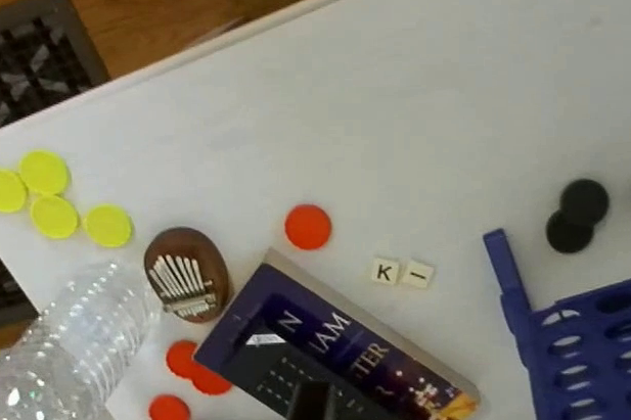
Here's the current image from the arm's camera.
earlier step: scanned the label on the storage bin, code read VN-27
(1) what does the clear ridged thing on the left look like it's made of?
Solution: clear plastic
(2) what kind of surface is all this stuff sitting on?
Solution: a white tabletop
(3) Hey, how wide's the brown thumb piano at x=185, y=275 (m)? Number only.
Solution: 0.053
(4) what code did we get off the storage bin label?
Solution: the bin label's code was VN-27.
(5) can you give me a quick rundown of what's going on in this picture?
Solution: it's a view looking down at a bunch of game pieces and odds and ends, with yellow, red and black discs scattered around and two letter tiles reading k and i. there's also a brown thumb piano, a dark-covered book, a clear ridged container and part of a blue rack with holes in it.
